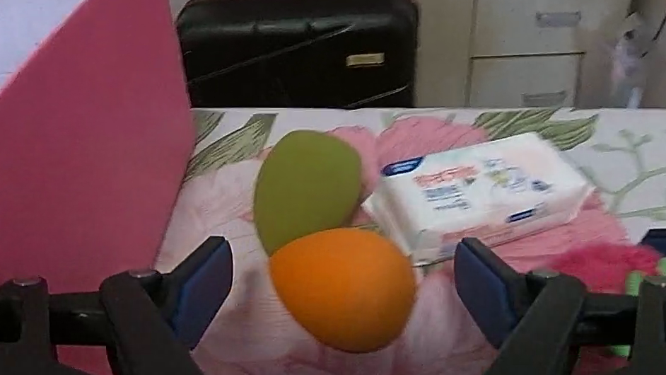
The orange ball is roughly 4.2 centimeters across.
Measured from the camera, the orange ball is 15.9 centimeters away.
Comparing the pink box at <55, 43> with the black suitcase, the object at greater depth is the black suitcase.
